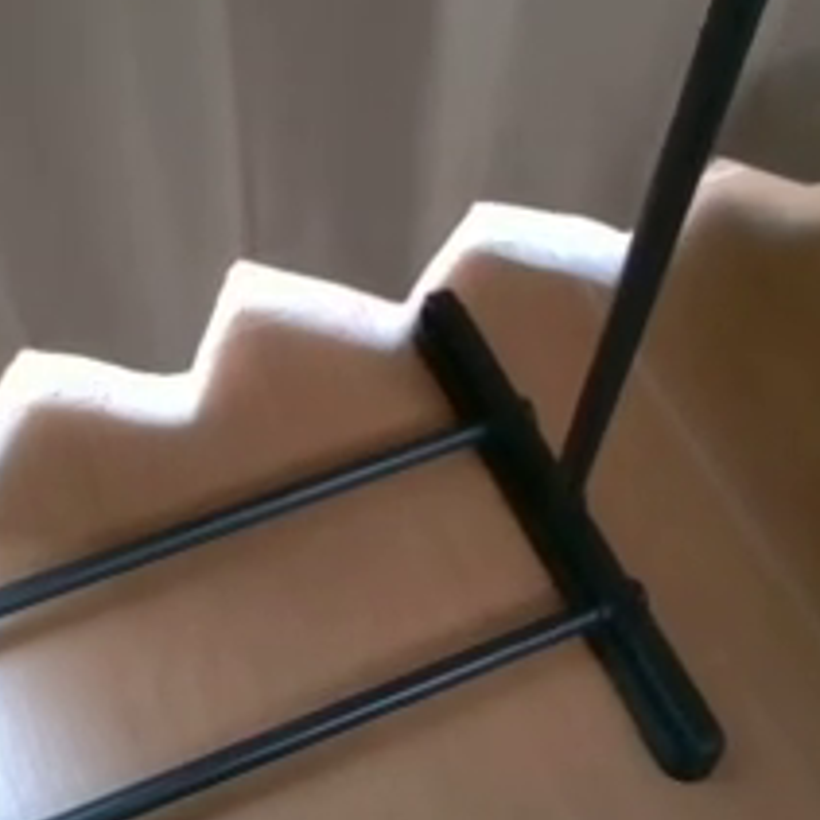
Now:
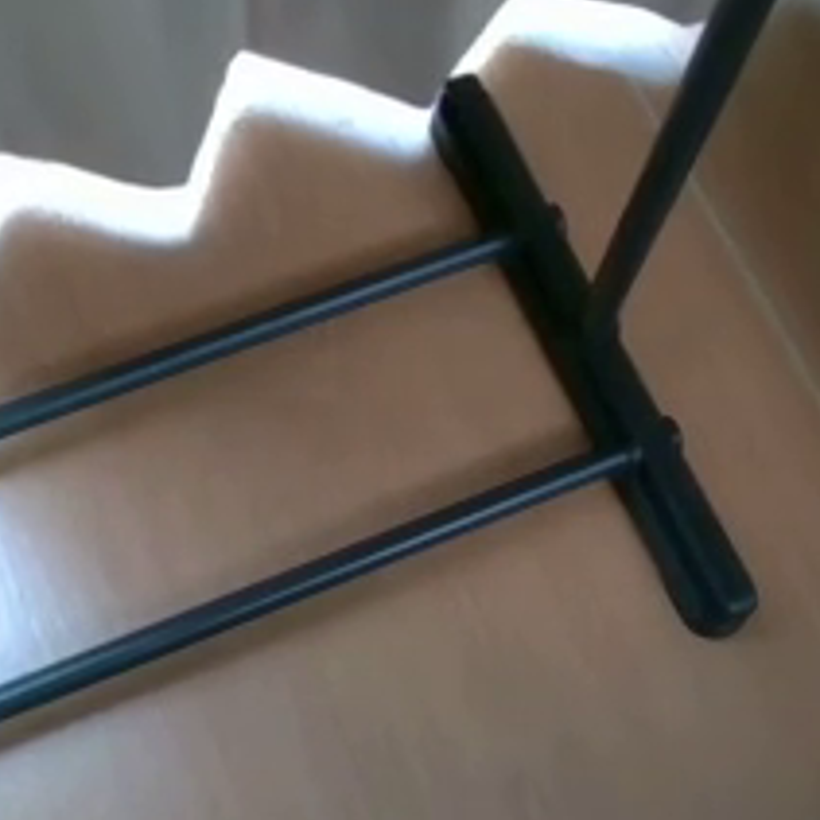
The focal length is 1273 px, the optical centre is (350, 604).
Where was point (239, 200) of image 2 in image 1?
[240, 392]
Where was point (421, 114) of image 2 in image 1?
[400, 314]
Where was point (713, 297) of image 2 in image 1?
[671, 475]
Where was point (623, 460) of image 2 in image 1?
[595, 618]
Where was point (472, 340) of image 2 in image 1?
[454, 516]
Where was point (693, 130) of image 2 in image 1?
[631, 320]
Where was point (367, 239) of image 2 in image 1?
[358, 430]
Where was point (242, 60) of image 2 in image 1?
[240, 267]
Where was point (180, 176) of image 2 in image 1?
[185, 364]
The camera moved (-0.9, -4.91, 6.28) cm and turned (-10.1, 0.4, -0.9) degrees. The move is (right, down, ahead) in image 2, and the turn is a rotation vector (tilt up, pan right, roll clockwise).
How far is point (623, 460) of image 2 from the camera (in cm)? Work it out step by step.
In image 1: (595, 618)
Lens distortion: small
Corrected for the turn = (595, 618) rotated by (10.1, -0.4, 0.9) degrees = (591, 396)
Shift in y = 396 - 460 = -64 px
Pixels from centre = 396 - 604 = -208 px
Depth = (focal length * move down - pixels from centre * move ahead) / shift = (1273 * (-4.91) - (-208) * 6.28) / (-64) = (-6250.43 - (-1306.24)) / (-64) = -4944.19 / (-64) = 77.3 cm
